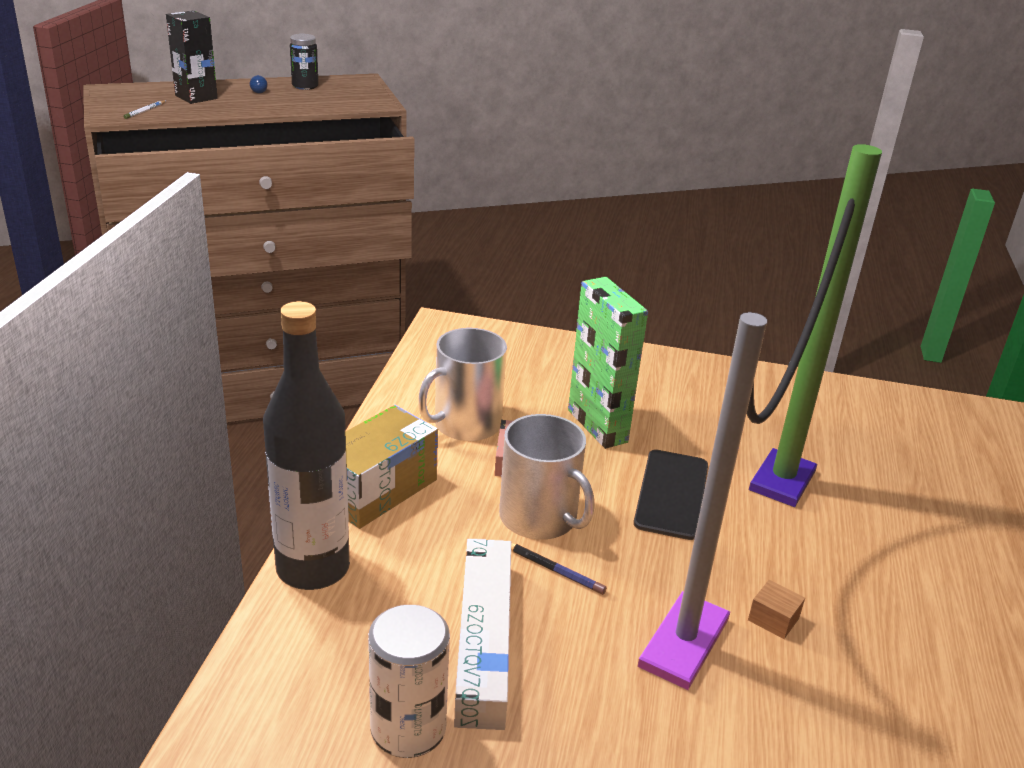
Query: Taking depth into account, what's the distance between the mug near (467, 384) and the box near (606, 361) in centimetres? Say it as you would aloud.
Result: Seventeen centimetres.
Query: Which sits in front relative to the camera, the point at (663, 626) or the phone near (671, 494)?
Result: The point at (663, 626).
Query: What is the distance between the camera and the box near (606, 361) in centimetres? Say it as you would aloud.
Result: One hundred twenty-three centimetres.
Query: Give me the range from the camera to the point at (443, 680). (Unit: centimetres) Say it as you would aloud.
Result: Eighty-five centimetres.
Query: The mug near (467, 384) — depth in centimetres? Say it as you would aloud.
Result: One hundred twenty-three centimetres.
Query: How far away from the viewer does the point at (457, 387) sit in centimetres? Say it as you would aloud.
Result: One hundred twenty-four centimetres.
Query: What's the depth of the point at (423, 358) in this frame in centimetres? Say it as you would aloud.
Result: One hundred forty-three centimetres.
